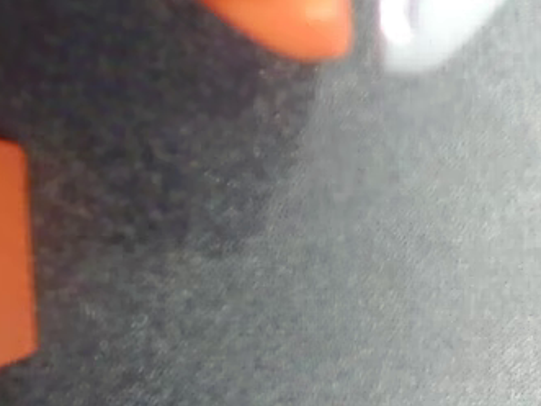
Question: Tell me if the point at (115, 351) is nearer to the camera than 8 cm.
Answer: No

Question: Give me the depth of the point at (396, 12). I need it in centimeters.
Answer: About 15.6 cm

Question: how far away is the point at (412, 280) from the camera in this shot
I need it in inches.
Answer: About 6.0 in

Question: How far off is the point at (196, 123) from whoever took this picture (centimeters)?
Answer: About 15.8 cm

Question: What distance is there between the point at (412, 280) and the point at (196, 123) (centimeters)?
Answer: About 3.9 cm

